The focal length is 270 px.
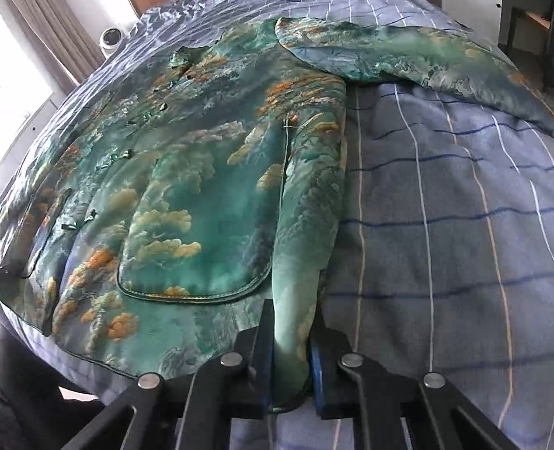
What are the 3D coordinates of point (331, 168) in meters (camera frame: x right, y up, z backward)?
(0.032, 0.033, -0.153)

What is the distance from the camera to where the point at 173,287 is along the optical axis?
0.515 feet

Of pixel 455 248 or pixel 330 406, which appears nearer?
pixel 330 406

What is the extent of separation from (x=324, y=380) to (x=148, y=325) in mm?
126

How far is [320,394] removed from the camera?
6.3cm

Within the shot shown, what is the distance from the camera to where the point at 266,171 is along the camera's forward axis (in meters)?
0.183

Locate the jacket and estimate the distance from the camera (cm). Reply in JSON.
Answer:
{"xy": [208, 160], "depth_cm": 20.7}

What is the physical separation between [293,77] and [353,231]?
0.642ft

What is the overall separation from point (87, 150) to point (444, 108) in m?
0.508

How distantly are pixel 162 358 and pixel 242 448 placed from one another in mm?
79

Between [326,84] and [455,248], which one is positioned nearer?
[455,248]

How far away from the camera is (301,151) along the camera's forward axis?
171 mm

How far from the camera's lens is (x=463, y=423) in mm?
42

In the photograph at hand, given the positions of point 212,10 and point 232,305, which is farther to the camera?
point 212,10

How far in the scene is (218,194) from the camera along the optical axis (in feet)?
0.611

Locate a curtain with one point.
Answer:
[41, 13]

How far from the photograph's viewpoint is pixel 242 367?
7.1 centimetres

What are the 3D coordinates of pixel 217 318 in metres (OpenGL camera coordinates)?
(-0.032, -0.051, -0.137)

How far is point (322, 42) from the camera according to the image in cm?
29.8
